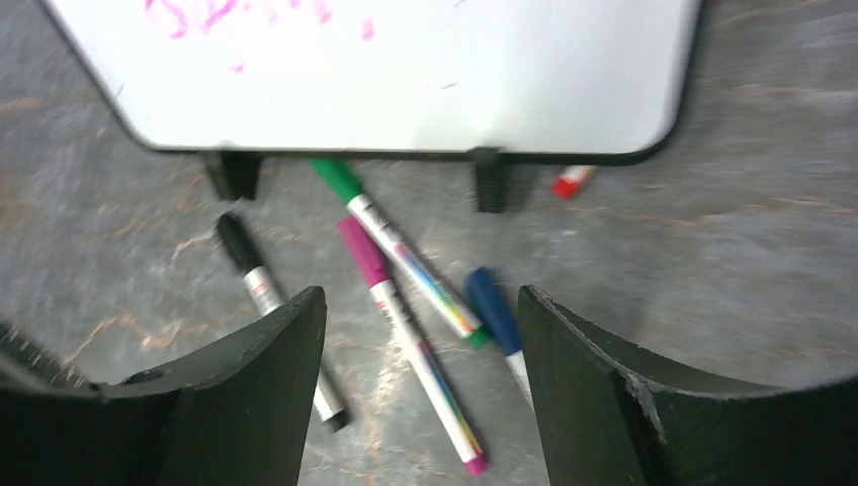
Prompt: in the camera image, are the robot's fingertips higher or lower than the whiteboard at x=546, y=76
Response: lower

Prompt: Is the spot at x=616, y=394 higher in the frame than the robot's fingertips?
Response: no

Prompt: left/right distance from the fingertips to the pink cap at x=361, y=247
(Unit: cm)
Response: 3.3 cm to the left

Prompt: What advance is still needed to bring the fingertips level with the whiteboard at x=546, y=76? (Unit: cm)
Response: 7.1 cm

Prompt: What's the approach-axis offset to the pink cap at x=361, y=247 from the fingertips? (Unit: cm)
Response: 6.2 cm

